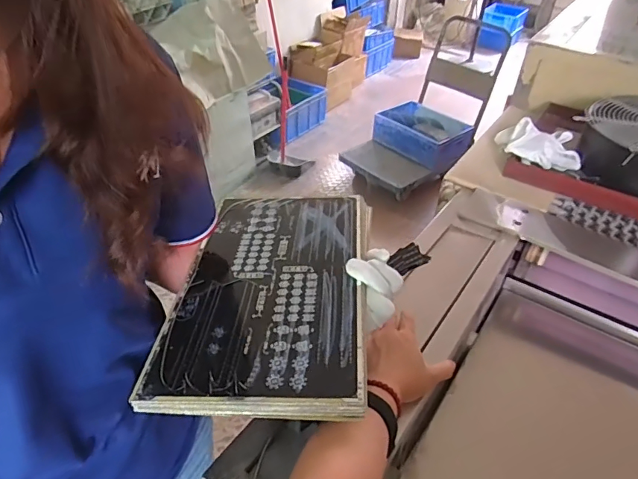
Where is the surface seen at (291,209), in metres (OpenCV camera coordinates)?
(-0.037, -0.041, 0.639)

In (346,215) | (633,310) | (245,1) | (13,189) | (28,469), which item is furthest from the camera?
(245,1)

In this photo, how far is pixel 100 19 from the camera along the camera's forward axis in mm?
277

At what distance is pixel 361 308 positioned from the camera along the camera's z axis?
18.54 inches

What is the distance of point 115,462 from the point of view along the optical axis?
44.6 cm

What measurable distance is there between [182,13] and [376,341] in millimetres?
2137

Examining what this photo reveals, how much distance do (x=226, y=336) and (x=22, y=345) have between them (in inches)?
6.88

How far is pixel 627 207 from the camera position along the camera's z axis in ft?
2.93

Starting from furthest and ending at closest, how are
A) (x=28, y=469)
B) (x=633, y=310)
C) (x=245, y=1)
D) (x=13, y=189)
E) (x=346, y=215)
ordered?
(x=245, y=1) → (x=633, y=310) → (x=346, y=215) → (x=28, y=469) → (x=13, y=189)

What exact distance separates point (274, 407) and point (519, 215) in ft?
2.20

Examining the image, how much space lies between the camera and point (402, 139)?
2.79 metres

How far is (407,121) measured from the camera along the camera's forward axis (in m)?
2.85

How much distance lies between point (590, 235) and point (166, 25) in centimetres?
201.5

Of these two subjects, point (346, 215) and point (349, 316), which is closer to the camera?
point (349, 316)

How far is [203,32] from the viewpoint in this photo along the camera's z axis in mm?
2302

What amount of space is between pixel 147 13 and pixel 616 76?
7.300 ft

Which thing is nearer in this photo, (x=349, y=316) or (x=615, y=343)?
(x=349, y=316)

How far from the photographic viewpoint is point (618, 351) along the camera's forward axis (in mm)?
810

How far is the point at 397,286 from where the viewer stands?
20.82 inches

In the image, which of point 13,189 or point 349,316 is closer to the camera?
point 13,189

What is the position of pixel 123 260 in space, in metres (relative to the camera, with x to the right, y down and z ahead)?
(-0.144, 0.016, 0.344)

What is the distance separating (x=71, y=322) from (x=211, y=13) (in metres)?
2.52

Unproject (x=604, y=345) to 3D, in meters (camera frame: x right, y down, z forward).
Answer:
(0.502, 0.187, 0.822)
